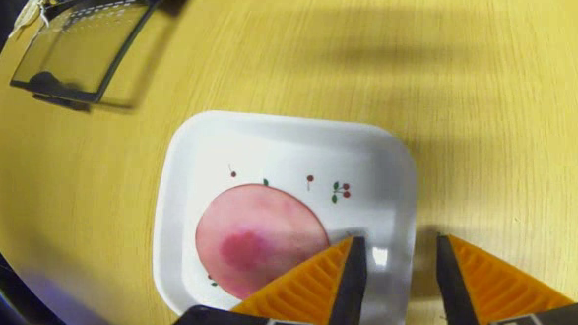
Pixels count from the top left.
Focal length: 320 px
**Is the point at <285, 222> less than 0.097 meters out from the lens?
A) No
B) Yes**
A) No

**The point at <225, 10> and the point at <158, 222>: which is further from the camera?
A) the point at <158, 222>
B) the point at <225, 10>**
B) the point at <225, 10>

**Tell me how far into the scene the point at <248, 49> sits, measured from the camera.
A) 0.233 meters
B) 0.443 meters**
A) 0.233 meters

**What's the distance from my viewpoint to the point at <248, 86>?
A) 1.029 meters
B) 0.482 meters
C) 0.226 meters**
C) 0.226 meters

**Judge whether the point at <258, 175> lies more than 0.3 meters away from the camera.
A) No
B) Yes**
A) No

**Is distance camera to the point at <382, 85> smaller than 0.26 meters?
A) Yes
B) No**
A) Yes

